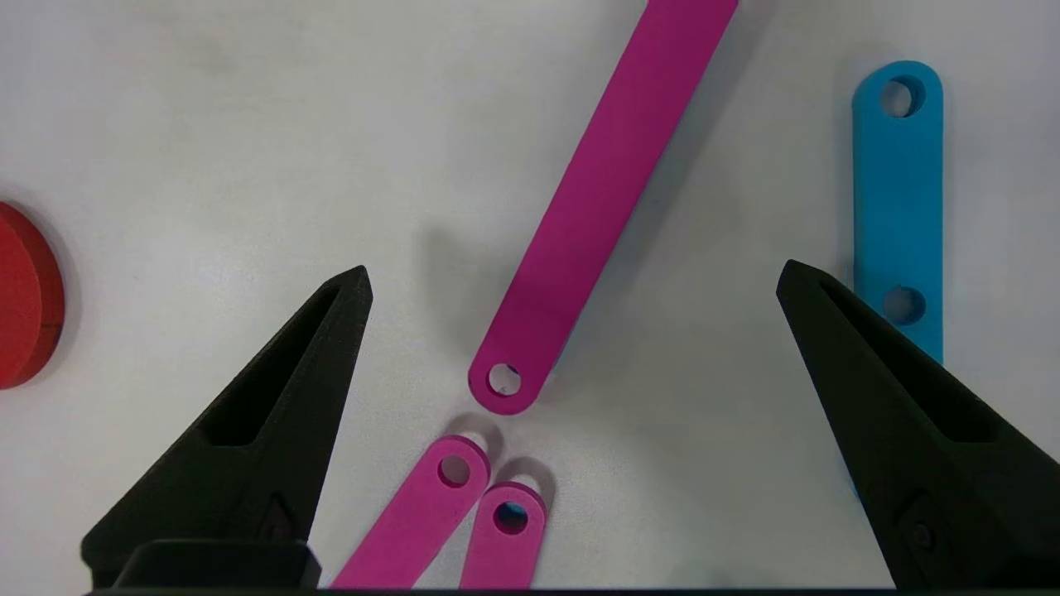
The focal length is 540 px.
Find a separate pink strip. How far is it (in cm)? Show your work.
Pixel: (506, 543)
Edges: (472, 531), (539, 547)
Size in pixels = √((539 − 472)² + (547 − 531)²) = 69 px
Physical size ≈ 1.9 cm
Depth = focal length × physical size ÷ size in pixels = 540 × 1.9 ÷ 69 = 14.9 cm
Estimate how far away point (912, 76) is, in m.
0.129
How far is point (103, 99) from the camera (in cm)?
17.1
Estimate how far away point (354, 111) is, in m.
0.159
